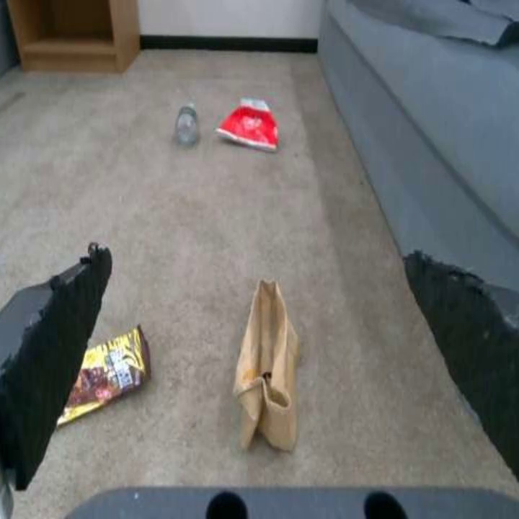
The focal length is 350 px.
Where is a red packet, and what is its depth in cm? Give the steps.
Position in the image: (251, 127)
Edge pixels: (230, 115), (278, 131)
Apparent span = √((278 - 230)² + (131 - 115)²) = 51 px
True span ≈ 13.8 cm
Distance = focal length × true span / apparent span = 350 × 13.8 / 51 = 94.7 cm
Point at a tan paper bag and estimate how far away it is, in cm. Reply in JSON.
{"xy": [277, 377], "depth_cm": 42.3}
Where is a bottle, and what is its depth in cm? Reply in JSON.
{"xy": [186, 125], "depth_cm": 92.5}
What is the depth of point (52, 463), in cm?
39.9
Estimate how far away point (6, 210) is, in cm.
74.0
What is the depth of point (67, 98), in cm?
120.2
